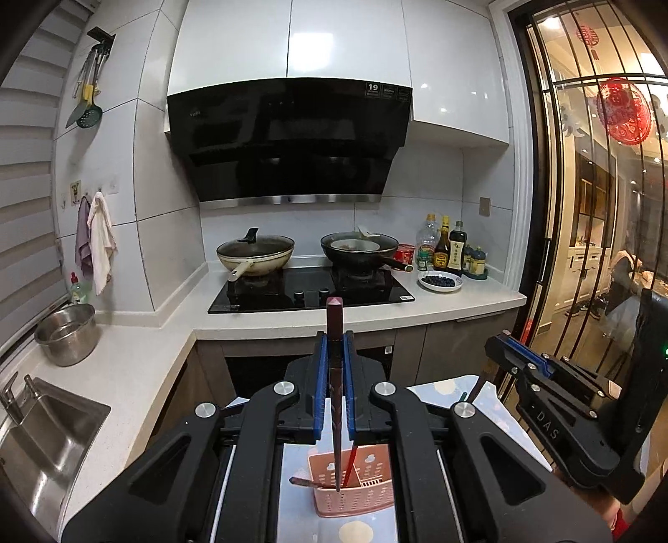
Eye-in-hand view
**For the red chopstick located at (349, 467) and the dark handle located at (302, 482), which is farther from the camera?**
The red chopstick.

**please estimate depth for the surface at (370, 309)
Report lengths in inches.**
34.5 in.

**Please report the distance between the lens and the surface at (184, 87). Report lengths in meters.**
0.632 m.

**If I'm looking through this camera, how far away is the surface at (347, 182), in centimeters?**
114.0 cm.

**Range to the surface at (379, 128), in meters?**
0.832 m.

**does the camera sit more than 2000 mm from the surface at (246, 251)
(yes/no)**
No.

